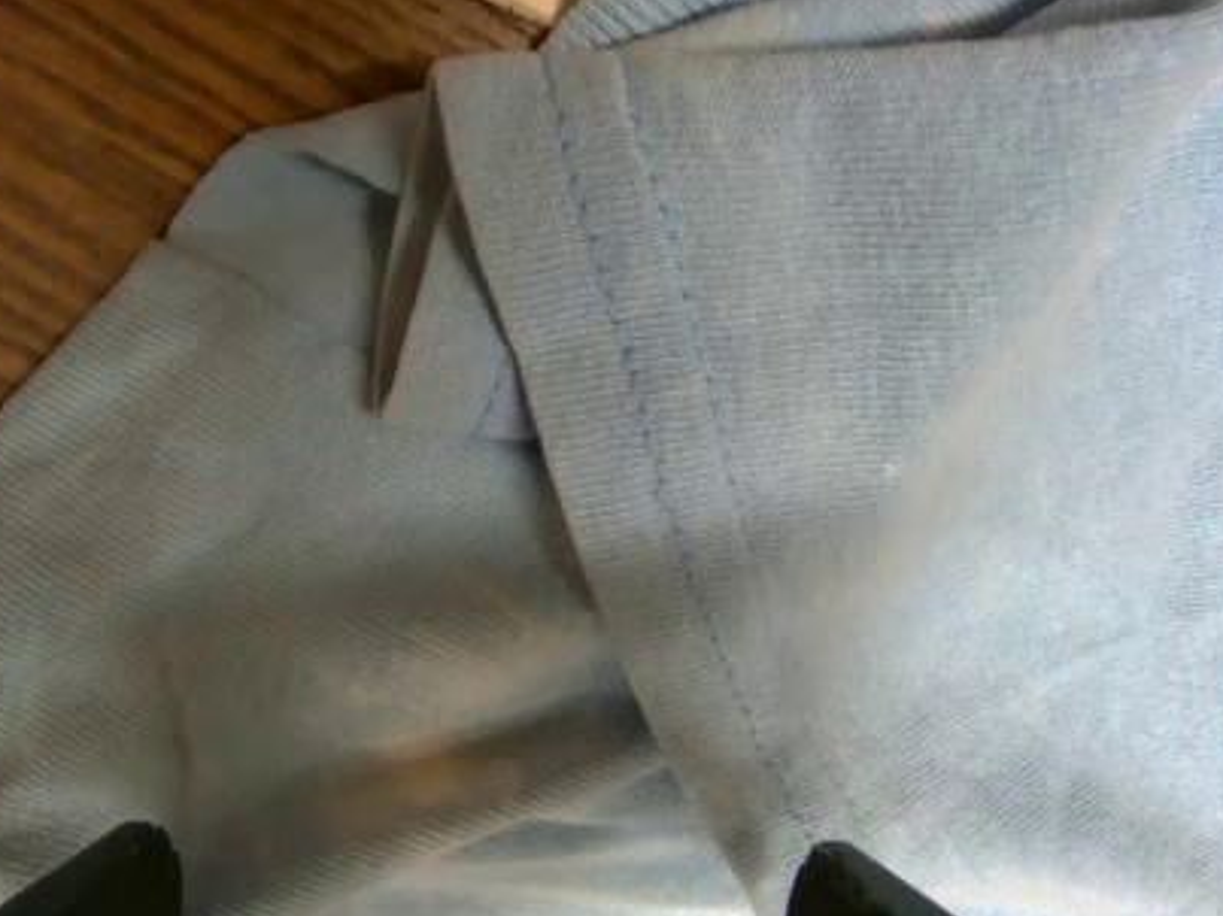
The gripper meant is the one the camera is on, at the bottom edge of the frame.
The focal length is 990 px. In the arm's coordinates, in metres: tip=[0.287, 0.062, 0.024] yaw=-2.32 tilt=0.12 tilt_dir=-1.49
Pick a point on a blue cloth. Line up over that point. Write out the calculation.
Blue cloth: at (735, 438)
Where the gripper would land: (469, 759)
Offset right in the image ≈ 0.025 m
Offset up in the image ≈ 0.041 m
Image right, in the arm's axes = (cos(yaw), sin(yaw)) = (cos(-2.32), sin(-2.32)) = (-0.681, -0.732)
Image up, in the arm's axes = (-sin(yaw), cos(yaw)) = (0.732, -0.681)
Move = offset right × image right + offset up × image up = 0.025 × (-0.681, -0.732) + 0.041 × (0.732, -0.681) = (0.013, -0.046) m
Goal = tip + move = (0.287, 0.062) + (0.013, -0.046) = (0.300, 0.016) m
Distance to move = √(0.013² + (-0.046)²) = 0.048 m
Lined up before the move (within 0.02 m)? 0.048 ≥ 0.02, so no
